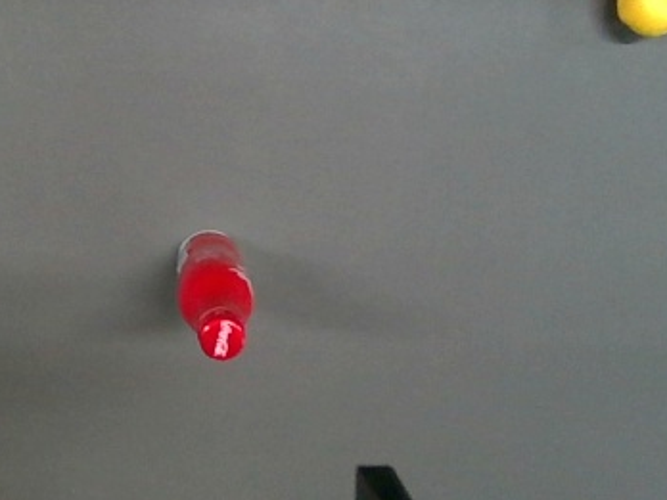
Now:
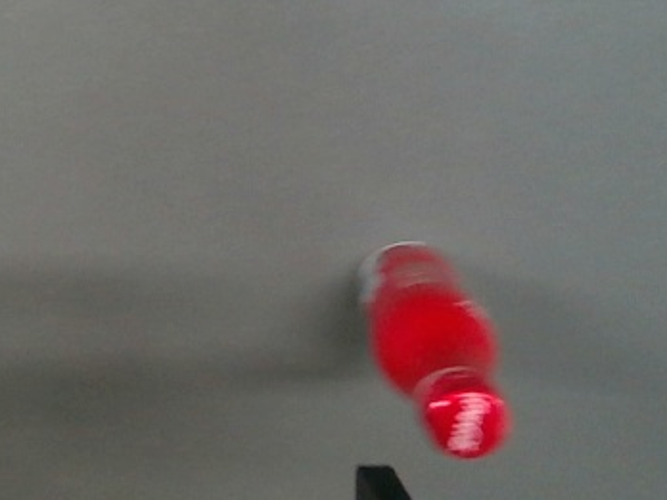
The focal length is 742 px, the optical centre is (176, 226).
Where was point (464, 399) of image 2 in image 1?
[220, 324]
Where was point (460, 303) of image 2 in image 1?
[234, 268]
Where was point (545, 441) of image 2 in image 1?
[306, 367]
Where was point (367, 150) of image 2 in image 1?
[178, 166]
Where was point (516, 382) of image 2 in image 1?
[285, 326]
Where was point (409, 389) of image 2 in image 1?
[193, 323]
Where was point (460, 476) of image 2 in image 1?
[250, 395]
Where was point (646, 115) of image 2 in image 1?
[361, 143]
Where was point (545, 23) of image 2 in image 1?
[295, 80]
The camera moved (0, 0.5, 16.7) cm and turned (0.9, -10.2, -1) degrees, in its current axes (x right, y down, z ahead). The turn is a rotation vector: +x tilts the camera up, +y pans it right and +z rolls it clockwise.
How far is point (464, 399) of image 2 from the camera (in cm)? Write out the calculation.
Same point in image 1: (220, 324)
Lens distortion: small
With the camera's turn undone = (220, 324) rotated by (-0.9, 10.2, 1) degrees = (354, 341)
Parallax in x = 354 - 464 = -110 px
Pixels from centre = 354 - 176 = 178 px
Depth = (focal length * move right - pixels from centre * move ahead) / parallax = (742 * 0 - 178 * 16.7) / (-110) = (0 - 2972.6) / (-110) = -2972.6 / (-110) = 27.0 cm
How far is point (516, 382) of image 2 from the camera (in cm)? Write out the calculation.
Same point in image 1: (285, 326)
Lens distortion: small
With the camera's turn undone = (285, 326) rotated by (-0.9, 10.2, 1) degrees = (424, 346)
Parallax in x = 424 - 516 = -92 px
Pixels from centre = 424 - 176 = 248 px
Depth = (focal length * move right - pixels from centre * move ahead) / parallax = (742 * 0 - 248 * 16.7) / (-92) = (0 - 4141.6) / (-92) = -4141.6 / (-92) = 45.0 cm
